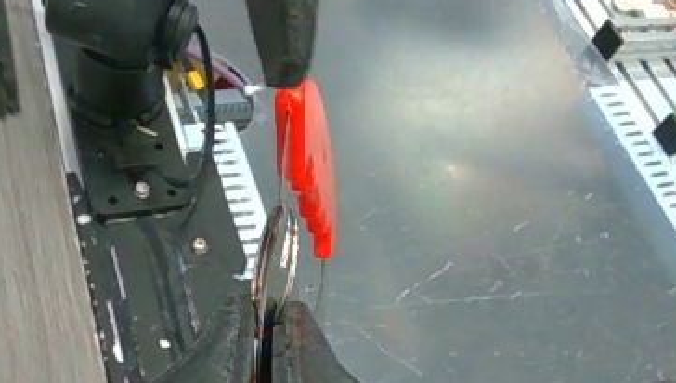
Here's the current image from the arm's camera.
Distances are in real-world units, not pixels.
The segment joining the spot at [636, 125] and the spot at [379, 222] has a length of 285mm.
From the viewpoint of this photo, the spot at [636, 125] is 730mm away.
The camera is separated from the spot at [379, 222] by 583mm.
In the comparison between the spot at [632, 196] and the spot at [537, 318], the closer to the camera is the spot at [537, 318].
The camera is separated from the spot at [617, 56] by 763mm.
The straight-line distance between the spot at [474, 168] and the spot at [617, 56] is 220mm.
